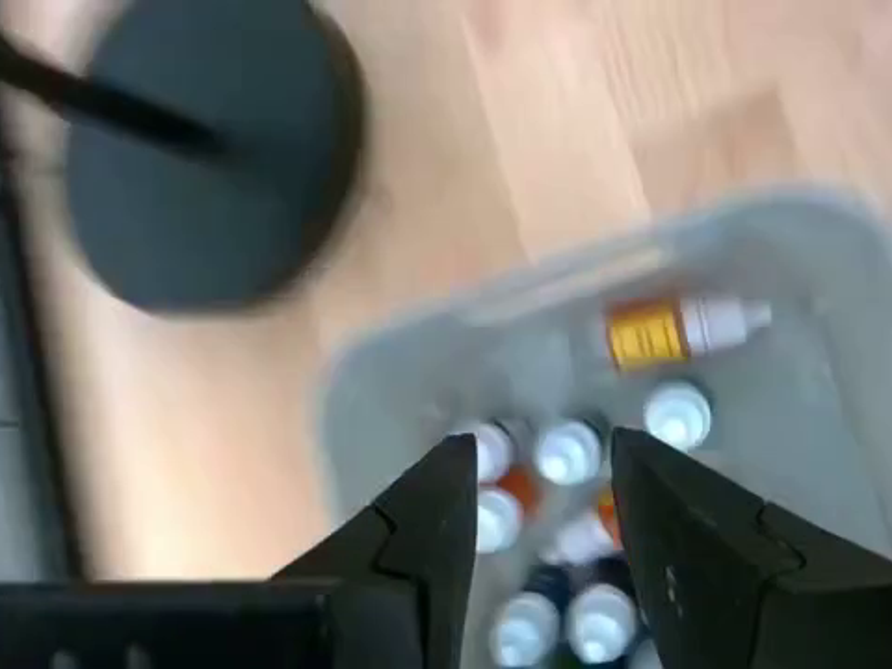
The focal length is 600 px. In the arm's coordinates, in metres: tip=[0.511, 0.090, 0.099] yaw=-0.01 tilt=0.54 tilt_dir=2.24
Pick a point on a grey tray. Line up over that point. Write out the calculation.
Grey tray: at (824, 251)
Where the gripper would land: (614, 417)
Error right in the picture ≈ 0.061 m
Error up in the picture ≈ 0.049 m
Picture right, in the arm's axes = (cos(yaw), sin(yaw)) = (cos(-0.01), sin(-0.01)) = (1.000, -0.010)
Picture up, in the arm's axes = (-sin(yaw), cos(yaw)) = (0.010, 1.000)
Move = error right · picture right + error up · picture up = 0.061 · (1.000, -0.010) + 0.049 · (0.010, 1.000) = (0.061, 0.048) m
New position = tip + move = (0.511, 0.090) + (0.061, 0.048) = (0.572, 0.138) m
Length of the move = √(0.061² + 0.048²) = 0.078 m
Lined up before the move (within 0.02 m)? 0.078 ≥ 0.02, so no
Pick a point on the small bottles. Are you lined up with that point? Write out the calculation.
Small bottles: at (571, 448)
Where the gripper would land: (614, 417)
Error right in the picture ≈ -0.011 m
Error up in the picture ≈ -0.008 m
Picture right, in the arm's axes = (cos(yaw), sin(yaw)) = (cos(-0.01), sin(-0.01)) = (1.000, -0.010)
Picture up, in the arm's axes = (-sin(yaw), cos(yaw)) = (0.010, 1.000)
Move = error right · picture right + error up · picture up = -0.011 · (1.000, -0.010) + (-0.008) · (0.010, 1.000) = (-0.011, -0.008) m
New position = tip + move = (0.511, 0.090) + (-0.011, -0.008) = (0.500, 0.082) m
Length of the move = √((-0.011)² + (-0.008)²) = 0.014 m
Lined up (within 0.02 m)? 0.014 < 0.02, so yes
